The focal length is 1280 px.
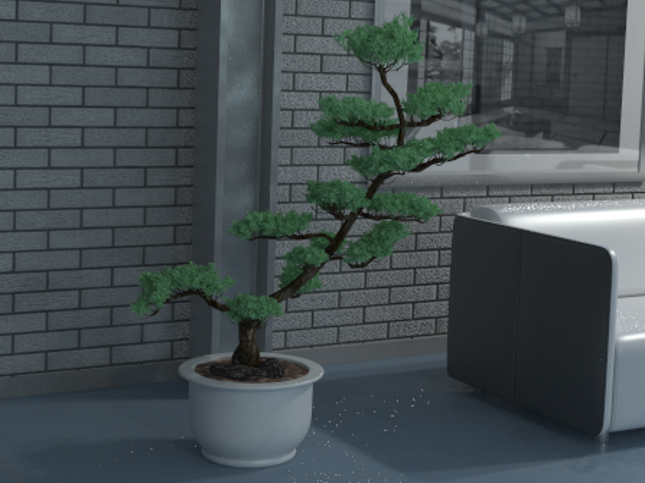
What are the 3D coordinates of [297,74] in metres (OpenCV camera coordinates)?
(-0.09, -0.64, 4.90)

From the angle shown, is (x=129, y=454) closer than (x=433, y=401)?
Yes

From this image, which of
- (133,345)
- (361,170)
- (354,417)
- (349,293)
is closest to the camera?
(361,170)

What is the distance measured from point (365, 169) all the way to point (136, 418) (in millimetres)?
1266

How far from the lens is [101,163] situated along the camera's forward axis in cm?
457

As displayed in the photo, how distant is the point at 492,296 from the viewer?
451cm

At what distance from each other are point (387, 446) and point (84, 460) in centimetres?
94

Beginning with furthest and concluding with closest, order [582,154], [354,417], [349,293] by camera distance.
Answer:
[582,154] → [349,293] → [354,417]

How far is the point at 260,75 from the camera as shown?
4581mm

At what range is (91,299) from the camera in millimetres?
4626

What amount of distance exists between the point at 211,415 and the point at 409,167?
0.93m

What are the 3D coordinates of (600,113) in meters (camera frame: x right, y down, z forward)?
(1.24, -0.57, 5.63)

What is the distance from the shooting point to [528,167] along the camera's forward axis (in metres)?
5.48

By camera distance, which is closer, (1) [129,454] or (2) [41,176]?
(1) [129,454]

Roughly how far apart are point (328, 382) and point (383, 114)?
1496mm

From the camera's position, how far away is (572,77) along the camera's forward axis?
5.52 meters

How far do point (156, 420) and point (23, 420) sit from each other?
16.8 inches

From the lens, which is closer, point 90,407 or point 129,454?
point 129,454

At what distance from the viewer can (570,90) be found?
5.53 metres

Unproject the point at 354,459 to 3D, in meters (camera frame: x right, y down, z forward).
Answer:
(0.10, 0.66, 3.95)

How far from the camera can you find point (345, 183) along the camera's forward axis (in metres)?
3.64

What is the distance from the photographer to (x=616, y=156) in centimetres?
571

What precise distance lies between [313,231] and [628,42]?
1.76 meters
